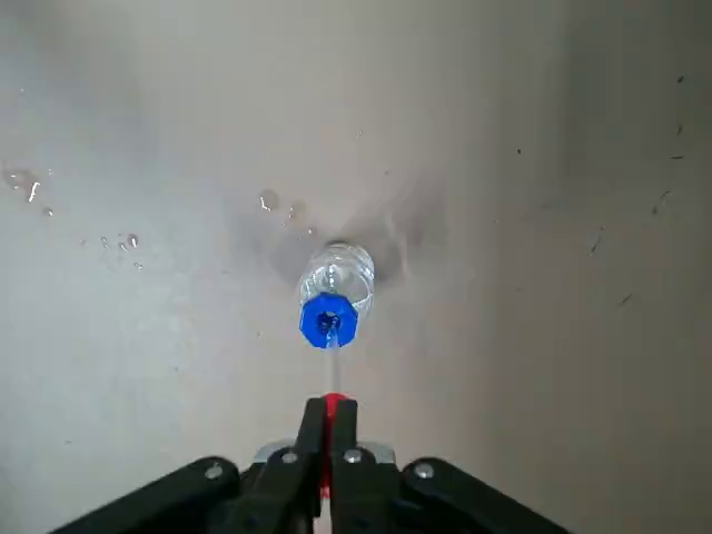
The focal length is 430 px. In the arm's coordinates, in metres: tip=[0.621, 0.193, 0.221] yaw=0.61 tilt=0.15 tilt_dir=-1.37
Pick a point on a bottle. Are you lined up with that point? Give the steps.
Bottle: at (337, 280)
Going straight down, the gripper lands at: (354, 311)
Gap right in the picture ≈ -0.013 m
Gap up in the picture ≈ 0.013 m
Picture right, in the arm's axes = (cos(yaw), sin(yaw)) = (cos(0.61), sin(0.61)) = (0.820, 0.573)
Picture up, in the arm's axes = (-sin(yaw), cos(yaw)) = (-0.573, 0.820)
Move = gap right × picture right + gap up × picture up = -0.013 × (0.820, 0.573) + 0.013 × (-0.573, 0.820) = (-0.018, 0.003) m
Goal = tip + move = (0.621, 0.193) + (-0.018, 0.003) = (0.603, 0.196) m
Distance to move = √((-0.018)² + 0.003²) = 0.018 m
Lined up (within 0.02 m)? 0.018 < 0.02, so yes
